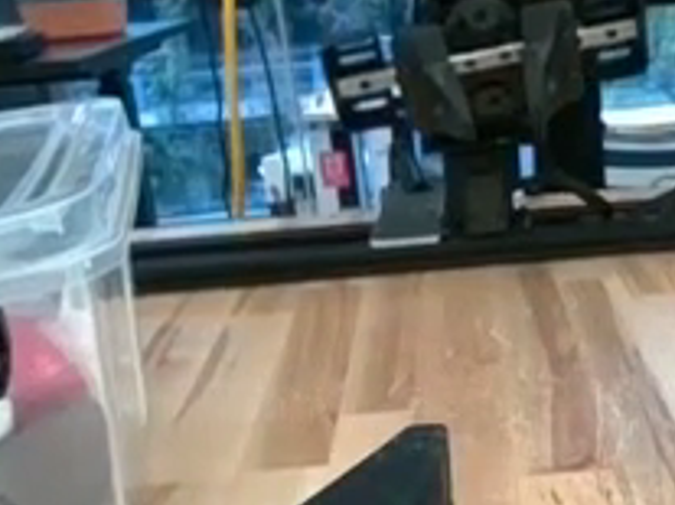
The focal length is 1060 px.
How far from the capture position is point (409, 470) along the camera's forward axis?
0.302 feet

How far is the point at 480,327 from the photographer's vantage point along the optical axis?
68.8cm

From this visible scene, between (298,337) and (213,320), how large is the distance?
2.94 inches

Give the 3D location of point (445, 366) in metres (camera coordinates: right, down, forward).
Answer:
(0.066, 0.069, 0.632)

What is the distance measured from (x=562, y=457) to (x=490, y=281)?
10.66 inches

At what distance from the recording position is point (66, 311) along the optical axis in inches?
14.75

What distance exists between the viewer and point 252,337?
0.71 metres

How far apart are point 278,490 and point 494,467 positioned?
0.11 meters

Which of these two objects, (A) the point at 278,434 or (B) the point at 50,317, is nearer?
(B) the point at 50,317

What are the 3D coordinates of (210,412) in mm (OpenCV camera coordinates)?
(-70, 91, 612)

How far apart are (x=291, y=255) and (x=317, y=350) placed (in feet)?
0.53

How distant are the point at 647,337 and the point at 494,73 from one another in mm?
192

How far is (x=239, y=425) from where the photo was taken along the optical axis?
1.946ft

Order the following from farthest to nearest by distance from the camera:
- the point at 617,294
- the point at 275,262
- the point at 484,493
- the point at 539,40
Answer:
the point at 275,262 → the point at 617,294 → the point at 539,40 → the point at 484,493

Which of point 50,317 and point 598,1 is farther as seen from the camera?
point 598,1

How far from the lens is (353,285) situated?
0.80 meters

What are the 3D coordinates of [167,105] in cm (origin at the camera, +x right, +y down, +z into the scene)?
(-45.4, -40.1, 303.4)

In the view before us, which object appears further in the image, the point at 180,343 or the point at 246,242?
the point at 246,242

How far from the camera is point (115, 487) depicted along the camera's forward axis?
456mm

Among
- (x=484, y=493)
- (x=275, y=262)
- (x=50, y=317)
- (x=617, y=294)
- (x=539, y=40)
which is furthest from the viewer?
(x=275, y=262)

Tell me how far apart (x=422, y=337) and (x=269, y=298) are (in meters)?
0.15

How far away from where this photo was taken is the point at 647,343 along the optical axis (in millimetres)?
629

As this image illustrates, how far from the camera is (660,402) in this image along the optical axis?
0.56 meters
